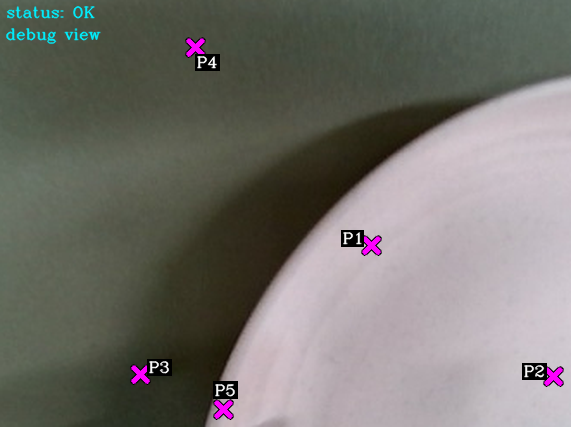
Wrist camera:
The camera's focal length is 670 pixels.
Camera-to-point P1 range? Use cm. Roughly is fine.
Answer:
16cm
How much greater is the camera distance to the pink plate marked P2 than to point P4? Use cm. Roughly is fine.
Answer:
4cm
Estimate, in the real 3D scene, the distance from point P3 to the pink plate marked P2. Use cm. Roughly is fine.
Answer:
11cm
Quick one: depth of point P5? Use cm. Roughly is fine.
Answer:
14cm
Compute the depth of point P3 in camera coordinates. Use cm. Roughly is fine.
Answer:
16cm
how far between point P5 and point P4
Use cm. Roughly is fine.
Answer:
8cm
